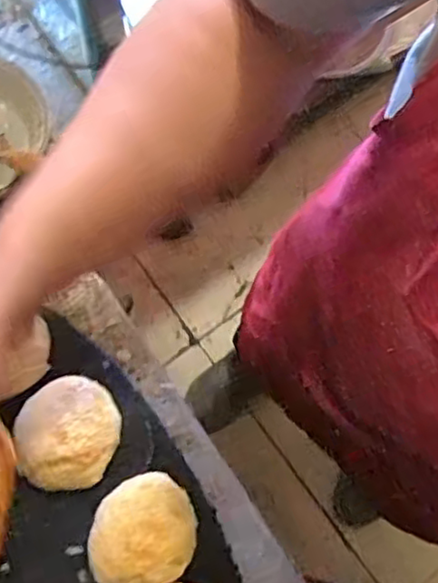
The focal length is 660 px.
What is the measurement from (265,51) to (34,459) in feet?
1.04

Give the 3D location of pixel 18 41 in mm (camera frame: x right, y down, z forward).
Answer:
(-284, -355, 885)

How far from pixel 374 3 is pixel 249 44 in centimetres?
6.7

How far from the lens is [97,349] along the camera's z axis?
0.57m

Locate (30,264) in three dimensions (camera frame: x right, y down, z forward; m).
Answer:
(-0.098, -0.014, 0.335)

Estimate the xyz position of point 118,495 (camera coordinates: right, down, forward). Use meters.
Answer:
(-0.071, 0.141, 0.472)

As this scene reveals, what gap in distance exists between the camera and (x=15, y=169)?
1.723ft

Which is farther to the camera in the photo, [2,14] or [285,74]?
[2,14]

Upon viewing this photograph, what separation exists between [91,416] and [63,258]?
0.17 m

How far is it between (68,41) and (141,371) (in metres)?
0.57

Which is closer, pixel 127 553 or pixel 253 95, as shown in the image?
pixel 253 95

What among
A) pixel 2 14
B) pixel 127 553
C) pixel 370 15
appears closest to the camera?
pixel 370 15

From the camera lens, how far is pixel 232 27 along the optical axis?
33.8 cm

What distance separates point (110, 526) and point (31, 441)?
3.15 inches

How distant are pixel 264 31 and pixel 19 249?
172 mm

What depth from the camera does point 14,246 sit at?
0.33 meters

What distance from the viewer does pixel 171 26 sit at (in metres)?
0.34

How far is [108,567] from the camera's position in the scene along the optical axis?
46.1 cm

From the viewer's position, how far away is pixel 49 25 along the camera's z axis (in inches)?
36.00

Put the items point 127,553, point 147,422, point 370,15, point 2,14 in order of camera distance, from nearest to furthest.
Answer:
1. point 370,15
2. point 127,553
3. point 147,422
4. point 2,14

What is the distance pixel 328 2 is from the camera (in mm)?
330

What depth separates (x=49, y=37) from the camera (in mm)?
905

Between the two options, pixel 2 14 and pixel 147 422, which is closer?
pixel 147 422
